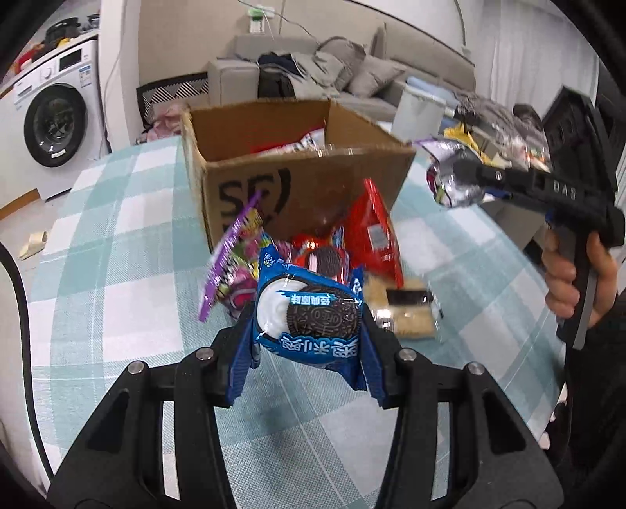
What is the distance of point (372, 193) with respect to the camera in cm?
22.6

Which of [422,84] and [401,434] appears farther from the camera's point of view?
[422,84]

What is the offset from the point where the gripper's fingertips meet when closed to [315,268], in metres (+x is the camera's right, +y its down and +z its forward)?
(0.009, -0.013, 0.100)

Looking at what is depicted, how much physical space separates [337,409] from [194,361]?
161mm

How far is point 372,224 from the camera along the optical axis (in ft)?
0.75

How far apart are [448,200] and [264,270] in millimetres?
202

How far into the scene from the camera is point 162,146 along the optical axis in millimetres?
459

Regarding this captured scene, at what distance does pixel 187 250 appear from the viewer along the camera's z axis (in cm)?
26.8

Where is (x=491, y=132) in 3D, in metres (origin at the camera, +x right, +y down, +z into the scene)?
(1.264, -0.772, 1.139)

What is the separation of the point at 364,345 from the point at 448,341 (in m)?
0.21

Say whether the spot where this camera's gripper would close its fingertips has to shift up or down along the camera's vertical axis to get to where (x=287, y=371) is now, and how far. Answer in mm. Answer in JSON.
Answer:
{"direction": "down", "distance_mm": 78}

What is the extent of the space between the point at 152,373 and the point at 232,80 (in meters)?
1.51

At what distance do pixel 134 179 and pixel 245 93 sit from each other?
46.30 inches

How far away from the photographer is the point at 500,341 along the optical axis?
230 mm

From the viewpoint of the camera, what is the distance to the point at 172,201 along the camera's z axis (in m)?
0.33

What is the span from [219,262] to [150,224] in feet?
0.64

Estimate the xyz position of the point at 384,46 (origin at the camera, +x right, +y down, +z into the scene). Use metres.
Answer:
(0.870, -2.218, 1.885)

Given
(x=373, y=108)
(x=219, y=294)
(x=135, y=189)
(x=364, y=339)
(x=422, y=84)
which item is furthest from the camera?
(x=422, y=84)

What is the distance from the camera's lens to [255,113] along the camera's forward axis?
0.32 meters

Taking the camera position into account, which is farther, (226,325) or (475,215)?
(475,215)

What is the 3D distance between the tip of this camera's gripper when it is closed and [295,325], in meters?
0.03

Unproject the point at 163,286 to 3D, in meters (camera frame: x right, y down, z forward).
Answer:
(-0.157, 0.045, 0.228)

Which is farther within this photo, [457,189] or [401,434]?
[457,189]

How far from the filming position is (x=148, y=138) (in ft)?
4.94

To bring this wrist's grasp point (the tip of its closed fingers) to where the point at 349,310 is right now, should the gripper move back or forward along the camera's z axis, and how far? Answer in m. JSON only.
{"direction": "back", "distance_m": 0.024}

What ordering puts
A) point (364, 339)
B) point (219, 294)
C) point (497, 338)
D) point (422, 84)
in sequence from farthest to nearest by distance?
1. point (422, 84)
2. point (497, 338)
3. point (219, 294)
4. point (364, 339)

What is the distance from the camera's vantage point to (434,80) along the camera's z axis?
2395 mm
